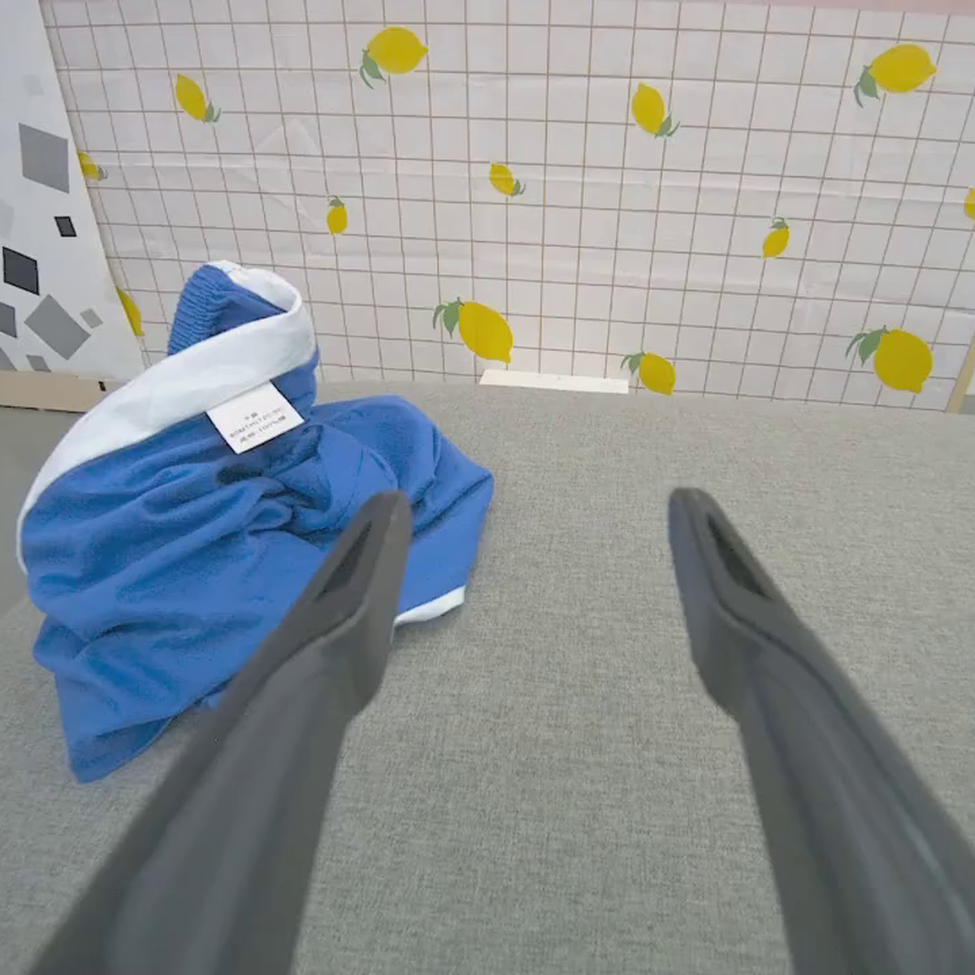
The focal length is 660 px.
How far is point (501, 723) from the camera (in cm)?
23.0
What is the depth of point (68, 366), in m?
1.09
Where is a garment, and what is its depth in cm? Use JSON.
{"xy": [217, 540], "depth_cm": 23.2}
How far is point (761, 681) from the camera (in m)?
0.07
